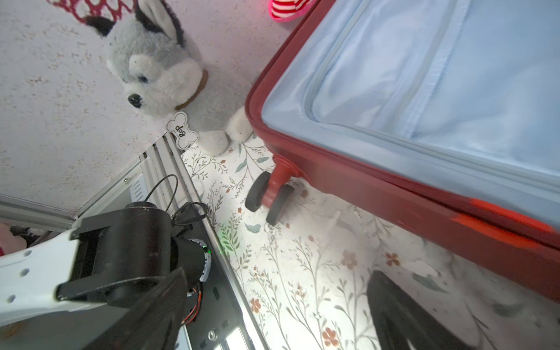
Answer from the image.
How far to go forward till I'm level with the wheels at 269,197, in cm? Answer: 15.3 centimeters
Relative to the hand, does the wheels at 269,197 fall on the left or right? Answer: Left
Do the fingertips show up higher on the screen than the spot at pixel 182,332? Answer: Yes
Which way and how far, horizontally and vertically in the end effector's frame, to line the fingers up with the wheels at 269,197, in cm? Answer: Left 1.3 centimeters and down 5.4 centimeters
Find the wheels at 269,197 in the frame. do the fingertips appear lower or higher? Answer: Lower
